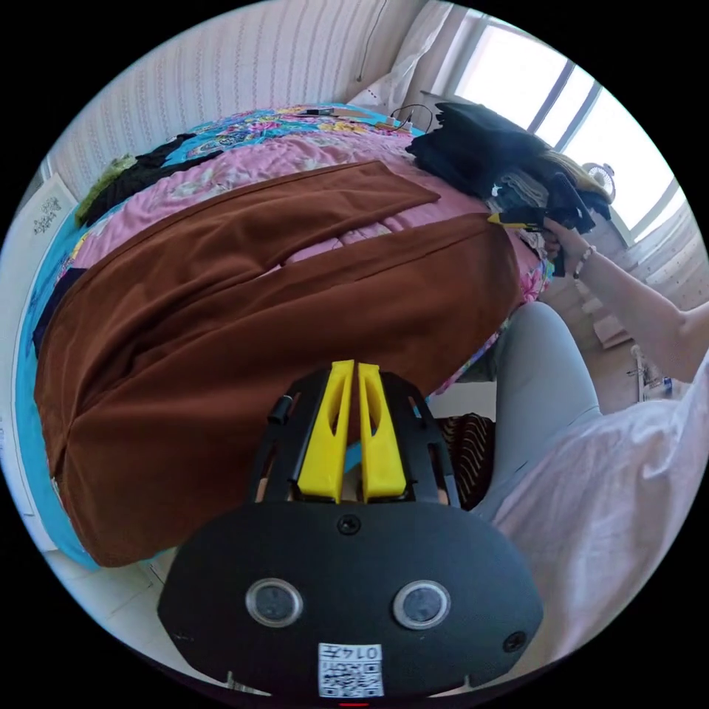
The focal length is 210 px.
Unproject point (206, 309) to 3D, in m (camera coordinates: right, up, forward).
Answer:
(-0.181, 0.064, 0.208)

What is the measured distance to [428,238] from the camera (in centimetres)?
30.3

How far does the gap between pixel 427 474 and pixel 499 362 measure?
43.2 centimetres

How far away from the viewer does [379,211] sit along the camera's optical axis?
33.4cm

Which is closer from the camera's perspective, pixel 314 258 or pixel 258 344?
pixel 258 344

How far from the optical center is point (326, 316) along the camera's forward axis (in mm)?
218

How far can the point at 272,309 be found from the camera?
20.6cm

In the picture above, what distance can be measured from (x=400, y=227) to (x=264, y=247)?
247mm

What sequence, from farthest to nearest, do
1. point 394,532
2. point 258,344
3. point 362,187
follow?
point 362,187, point 258,344, point 394,532

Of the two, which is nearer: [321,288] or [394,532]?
[394,532]

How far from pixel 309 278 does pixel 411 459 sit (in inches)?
9.69

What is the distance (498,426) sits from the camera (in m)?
0.308

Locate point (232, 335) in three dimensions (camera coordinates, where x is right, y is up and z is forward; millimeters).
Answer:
(-123, 26, 184)

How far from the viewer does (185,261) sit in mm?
213

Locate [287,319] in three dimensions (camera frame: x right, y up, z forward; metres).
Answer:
(-0.071, 0.044, 0.205)

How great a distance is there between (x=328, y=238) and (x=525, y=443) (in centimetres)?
44.3

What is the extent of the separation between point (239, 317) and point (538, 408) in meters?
0.445

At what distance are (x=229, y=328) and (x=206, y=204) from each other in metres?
0.333

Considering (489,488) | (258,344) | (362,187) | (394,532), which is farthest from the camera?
(362,187)

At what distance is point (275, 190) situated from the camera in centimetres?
32.2

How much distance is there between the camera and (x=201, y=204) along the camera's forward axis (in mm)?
267

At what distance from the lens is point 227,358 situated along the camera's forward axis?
0.593ft

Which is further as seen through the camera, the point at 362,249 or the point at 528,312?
the point at 528,312
